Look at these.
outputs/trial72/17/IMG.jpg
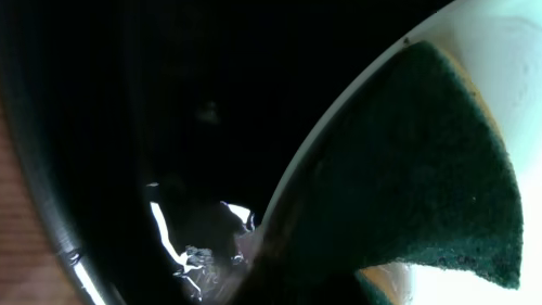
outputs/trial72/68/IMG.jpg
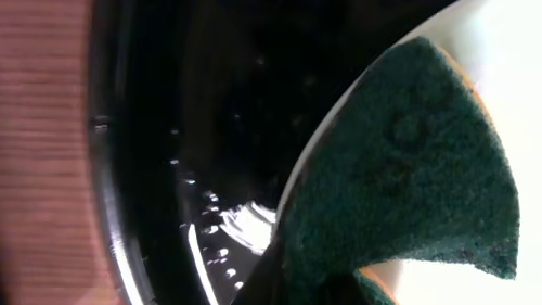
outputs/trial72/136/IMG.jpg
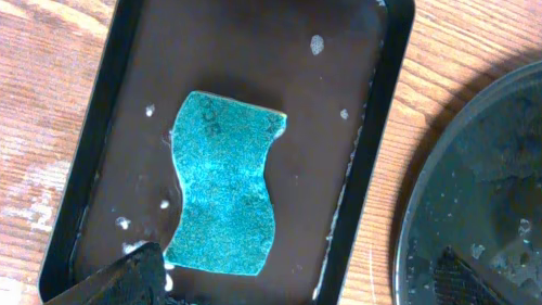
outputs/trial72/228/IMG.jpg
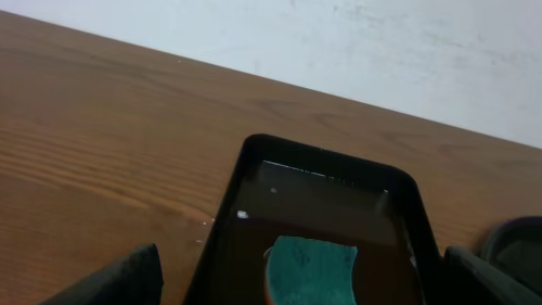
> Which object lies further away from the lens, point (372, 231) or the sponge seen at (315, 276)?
Point (372, 231) sits farther back.
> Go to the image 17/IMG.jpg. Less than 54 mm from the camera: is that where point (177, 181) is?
Nope
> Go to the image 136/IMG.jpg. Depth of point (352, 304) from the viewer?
Looks like 291 mm.
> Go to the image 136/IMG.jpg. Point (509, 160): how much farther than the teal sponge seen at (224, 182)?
It's 40 mm farther away.
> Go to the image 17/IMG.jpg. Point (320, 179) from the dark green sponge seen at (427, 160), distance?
About 28 mm apart.
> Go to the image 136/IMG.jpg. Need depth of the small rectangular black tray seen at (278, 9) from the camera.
About 258 mm.
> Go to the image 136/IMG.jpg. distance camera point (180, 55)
Looks like 250 mm.
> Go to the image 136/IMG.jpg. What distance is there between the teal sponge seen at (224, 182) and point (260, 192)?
~28 mm
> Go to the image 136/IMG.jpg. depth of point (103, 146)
Approximately 246 mm.
